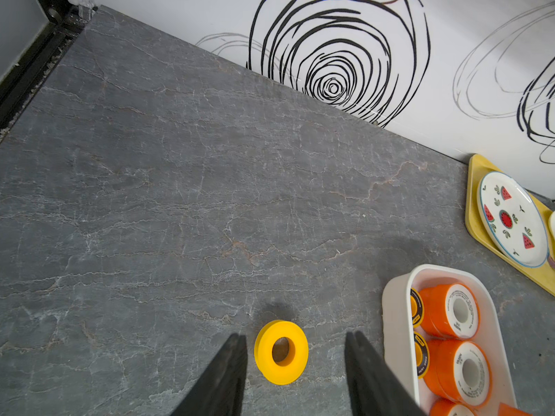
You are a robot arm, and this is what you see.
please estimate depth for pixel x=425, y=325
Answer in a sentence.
It's 32.7 cm away.
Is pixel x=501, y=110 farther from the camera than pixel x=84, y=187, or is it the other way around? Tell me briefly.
Pixel x=501, y=110, by depth.
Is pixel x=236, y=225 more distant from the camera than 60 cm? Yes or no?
No
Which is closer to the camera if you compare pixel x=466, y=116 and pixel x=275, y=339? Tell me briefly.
Closer: pixel x=275, y=339
